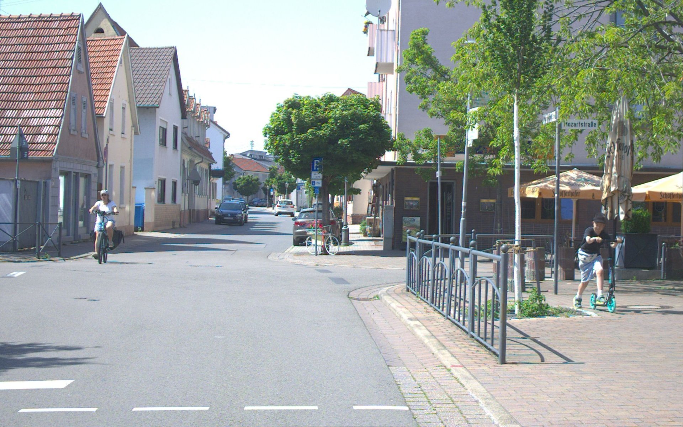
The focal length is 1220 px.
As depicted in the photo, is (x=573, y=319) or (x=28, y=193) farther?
(x=28, y=193)

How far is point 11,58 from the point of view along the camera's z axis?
40.4 metres

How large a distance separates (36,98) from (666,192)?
19.8 meters

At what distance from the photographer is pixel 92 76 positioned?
135 ft

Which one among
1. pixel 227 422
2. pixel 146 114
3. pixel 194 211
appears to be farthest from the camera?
pixel 194 211

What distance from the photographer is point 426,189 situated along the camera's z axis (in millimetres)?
40401

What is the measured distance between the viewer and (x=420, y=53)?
3529 cm

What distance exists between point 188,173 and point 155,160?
7.30 m

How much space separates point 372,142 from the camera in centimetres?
3712

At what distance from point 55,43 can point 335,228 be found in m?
11.2

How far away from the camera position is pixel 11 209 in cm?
3342

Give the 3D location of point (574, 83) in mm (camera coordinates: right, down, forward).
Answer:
(3616, -1918, 18718)

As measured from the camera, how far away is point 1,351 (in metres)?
12.5

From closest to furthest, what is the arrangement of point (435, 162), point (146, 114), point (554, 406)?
point (554, 406), point (435, 162), point (146, 114)

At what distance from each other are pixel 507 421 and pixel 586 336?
17.3 feet

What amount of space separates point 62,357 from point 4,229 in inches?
886

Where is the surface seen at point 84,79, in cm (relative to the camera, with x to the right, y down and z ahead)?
(-832, -421, 3978)

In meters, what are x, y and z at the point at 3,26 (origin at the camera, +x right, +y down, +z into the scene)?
(-11.40, -6.14, 41.36)

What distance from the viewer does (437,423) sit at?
7943mm

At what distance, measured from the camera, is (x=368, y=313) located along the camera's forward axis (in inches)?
664

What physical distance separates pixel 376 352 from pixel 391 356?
40 centimetres

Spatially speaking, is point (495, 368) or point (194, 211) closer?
point (495, 368)
